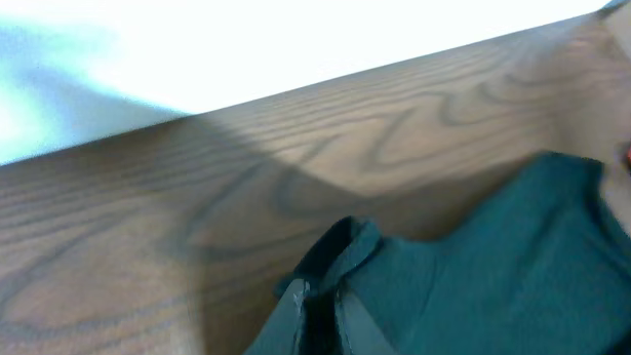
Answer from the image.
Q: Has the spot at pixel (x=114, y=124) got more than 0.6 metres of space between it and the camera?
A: No
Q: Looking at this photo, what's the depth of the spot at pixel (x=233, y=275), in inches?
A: 10.5 inches
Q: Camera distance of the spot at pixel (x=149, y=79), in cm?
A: 23.8 centimetres
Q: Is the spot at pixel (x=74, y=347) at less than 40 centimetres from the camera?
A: Yes
